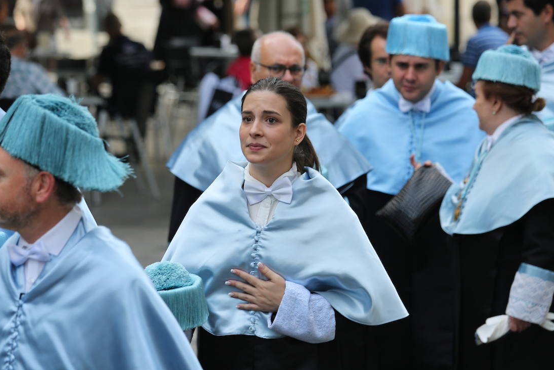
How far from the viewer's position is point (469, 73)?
1803 centimetres

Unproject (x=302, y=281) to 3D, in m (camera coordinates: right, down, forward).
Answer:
(0.09, 0.33, 7.35)

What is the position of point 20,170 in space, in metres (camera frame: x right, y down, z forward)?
(-0.68, -0.04, 5.77)

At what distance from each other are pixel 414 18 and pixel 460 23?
1945cm

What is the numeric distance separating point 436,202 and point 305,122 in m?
2.29

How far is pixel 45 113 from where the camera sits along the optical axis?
225 inches

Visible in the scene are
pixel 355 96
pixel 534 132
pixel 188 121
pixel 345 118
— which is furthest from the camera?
pixel 188 121

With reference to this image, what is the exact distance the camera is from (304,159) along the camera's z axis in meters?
7.87

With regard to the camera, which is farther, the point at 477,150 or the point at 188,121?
the point at 188,121

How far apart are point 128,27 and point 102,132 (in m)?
16.3

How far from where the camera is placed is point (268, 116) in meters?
7.46

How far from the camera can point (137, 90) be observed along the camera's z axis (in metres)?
22.6

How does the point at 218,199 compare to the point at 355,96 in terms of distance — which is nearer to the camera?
the point at 218,199

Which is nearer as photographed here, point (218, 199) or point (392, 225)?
point (218, 199)

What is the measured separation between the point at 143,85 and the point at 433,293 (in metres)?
12.3

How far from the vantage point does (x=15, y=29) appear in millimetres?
18315

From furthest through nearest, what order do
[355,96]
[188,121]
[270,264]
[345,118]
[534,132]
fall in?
[188,121], [355,96], [345,118], [534,132], [270,264]

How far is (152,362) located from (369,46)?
7.20 meters

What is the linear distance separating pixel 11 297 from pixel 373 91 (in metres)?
6.01

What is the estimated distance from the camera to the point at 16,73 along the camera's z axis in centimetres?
1683

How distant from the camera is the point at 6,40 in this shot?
27.6ft

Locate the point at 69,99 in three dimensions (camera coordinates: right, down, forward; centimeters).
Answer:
(-58, -24, 604)

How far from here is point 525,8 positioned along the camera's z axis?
457 inches
